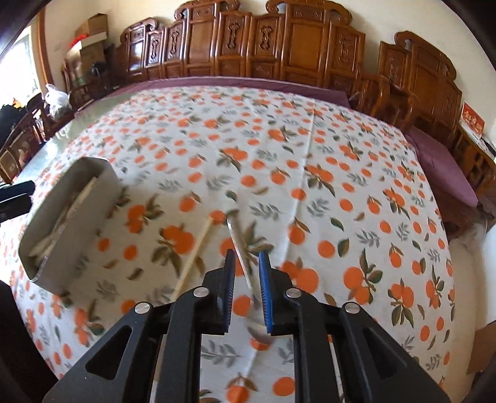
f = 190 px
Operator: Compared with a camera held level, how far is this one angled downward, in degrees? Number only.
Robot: 50
